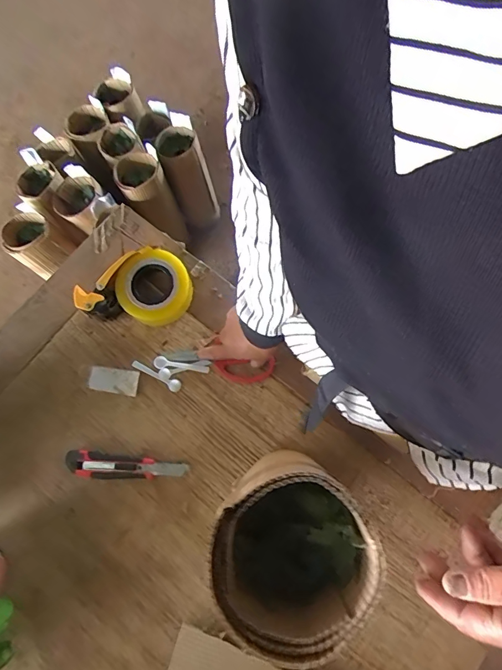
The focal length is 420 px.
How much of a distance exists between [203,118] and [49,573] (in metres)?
1.559

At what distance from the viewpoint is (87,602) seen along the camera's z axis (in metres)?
0.619

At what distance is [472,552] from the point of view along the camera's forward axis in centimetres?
34.7

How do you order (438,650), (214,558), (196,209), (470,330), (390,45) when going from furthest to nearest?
(196,209), (438,650), (214,558), (470,330), (390,45)

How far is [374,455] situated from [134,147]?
1.006m

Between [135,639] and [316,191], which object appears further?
[135,639]

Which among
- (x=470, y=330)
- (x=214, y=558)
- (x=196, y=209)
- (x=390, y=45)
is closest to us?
(x=390, y=45)

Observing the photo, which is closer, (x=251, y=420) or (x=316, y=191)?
(x=316, y=191)

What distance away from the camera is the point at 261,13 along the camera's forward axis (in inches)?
7.17

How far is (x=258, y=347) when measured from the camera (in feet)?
2.019

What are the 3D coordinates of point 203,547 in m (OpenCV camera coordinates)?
(-0.070, 0.316, 0.619)

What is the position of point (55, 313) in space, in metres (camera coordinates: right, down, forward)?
(-0.355, -0.040, 0.755)

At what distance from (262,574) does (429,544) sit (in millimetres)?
375

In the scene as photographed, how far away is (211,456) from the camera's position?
66.2 centimetres

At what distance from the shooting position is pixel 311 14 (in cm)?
17.1

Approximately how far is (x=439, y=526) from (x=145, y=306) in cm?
57.9

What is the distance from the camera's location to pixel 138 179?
1177mm

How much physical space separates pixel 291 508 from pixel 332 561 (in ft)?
0.200

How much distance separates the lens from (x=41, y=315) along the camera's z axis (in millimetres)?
738

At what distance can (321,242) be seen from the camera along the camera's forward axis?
0.219m

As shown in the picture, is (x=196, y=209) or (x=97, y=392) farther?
(x=196, y=209)

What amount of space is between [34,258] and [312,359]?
936 mm

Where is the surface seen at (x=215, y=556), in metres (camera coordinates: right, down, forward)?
(-0.028, 0.173, 0.326)
